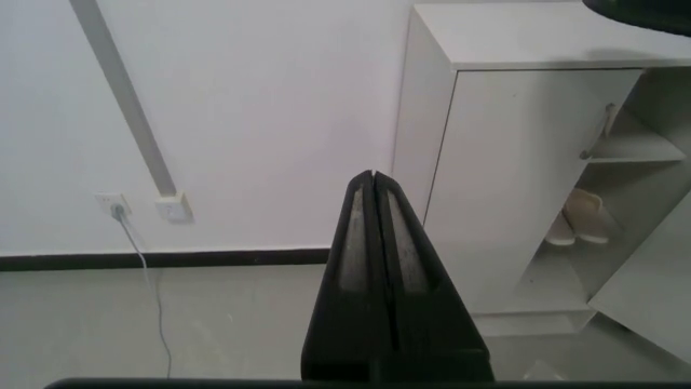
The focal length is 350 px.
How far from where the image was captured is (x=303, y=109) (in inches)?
32.50

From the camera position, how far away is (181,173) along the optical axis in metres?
0.939

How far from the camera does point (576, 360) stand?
1.012 metres

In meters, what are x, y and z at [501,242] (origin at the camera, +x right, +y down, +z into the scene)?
(0.326, 0.090, 0.725)

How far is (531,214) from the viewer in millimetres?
668

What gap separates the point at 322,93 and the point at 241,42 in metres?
0.197

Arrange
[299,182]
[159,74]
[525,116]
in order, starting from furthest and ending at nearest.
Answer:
[299,182] → [159,74] → [525,116]

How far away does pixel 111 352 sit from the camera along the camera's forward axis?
3.354 ft

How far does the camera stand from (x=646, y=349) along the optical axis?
1.037m

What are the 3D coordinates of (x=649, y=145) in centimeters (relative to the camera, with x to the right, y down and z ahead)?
(62.9, -11.0, 71.5)

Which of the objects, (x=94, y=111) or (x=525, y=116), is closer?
(x=525, y=116)

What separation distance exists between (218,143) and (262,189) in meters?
0.181

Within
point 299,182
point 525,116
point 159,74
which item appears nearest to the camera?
point 525,116

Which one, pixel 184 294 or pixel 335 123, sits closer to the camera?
pixel 335 123

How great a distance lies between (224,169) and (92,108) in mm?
319

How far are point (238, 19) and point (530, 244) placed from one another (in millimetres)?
751

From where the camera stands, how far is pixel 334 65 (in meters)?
0.756

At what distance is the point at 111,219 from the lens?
3.458ft

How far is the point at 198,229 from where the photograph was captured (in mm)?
1093

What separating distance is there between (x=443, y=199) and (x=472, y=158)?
0.092 m

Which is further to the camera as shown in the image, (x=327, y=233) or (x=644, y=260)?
(x=327, y=233)

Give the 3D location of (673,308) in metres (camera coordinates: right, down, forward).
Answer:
(0.759, 0.252, 0.801)

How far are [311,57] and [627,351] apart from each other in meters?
1.216
